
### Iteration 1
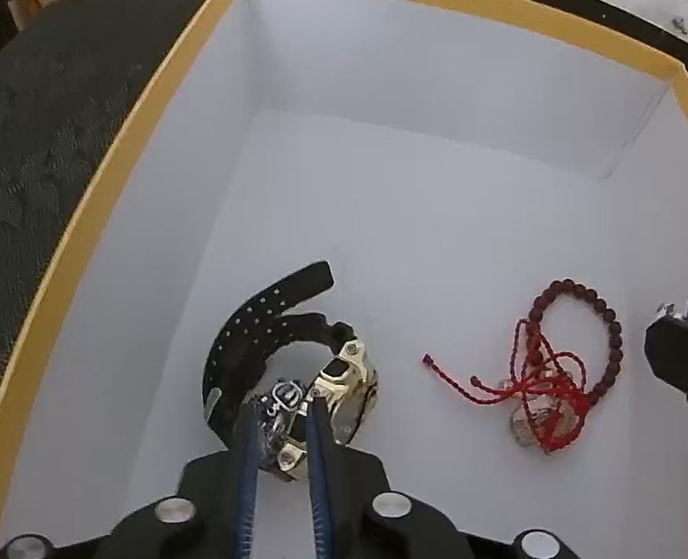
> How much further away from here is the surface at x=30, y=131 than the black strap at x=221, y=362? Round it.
9 cm
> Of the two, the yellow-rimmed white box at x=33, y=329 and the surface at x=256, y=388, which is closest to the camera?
the yellow-rimmed white box at x=33, y=329

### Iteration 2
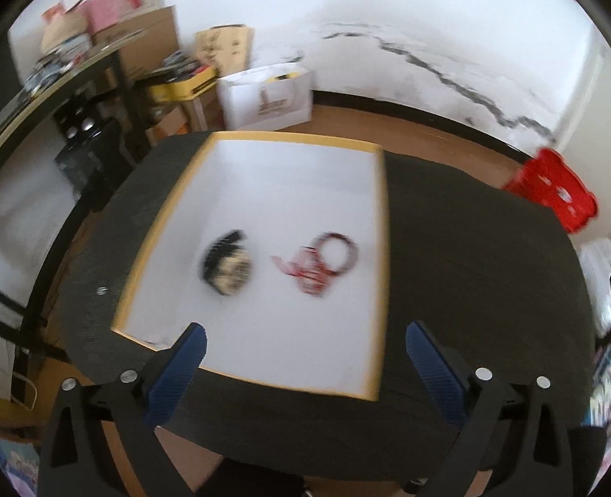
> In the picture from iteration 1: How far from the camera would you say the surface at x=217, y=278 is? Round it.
22 cm
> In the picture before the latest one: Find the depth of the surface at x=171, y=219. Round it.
18 cm
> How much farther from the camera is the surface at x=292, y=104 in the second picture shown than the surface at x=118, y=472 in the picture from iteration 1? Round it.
99 cm
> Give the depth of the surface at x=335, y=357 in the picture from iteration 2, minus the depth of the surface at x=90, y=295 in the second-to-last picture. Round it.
14 cm
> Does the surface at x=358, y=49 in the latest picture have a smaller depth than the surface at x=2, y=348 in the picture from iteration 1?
nope
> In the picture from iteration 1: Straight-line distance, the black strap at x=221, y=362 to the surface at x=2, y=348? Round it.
13 cm
